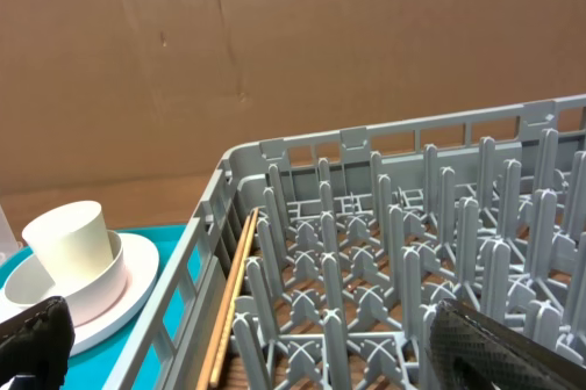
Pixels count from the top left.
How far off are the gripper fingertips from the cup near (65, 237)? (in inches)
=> 12.3
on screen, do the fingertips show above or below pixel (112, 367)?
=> above
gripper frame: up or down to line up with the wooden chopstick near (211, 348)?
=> down
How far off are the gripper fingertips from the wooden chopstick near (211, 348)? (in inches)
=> 8.3
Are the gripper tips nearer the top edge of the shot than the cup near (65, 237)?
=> no
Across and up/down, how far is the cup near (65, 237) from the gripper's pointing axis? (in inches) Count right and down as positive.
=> -6.9, 4.9
